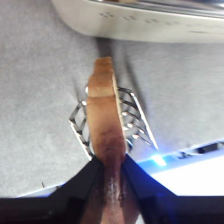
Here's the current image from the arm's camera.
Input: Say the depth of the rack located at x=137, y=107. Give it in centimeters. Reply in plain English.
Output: Maybe 29.3 cm.
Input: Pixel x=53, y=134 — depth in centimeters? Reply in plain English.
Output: Close to 28.6 cm.
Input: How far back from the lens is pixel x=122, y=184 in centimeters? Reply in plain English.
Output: I'd estimate 10.5 cm.
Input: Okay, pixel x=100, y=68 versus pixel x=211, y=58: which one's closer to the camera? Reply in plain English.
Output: It looks like pixel x=100, y=68 is nearer.
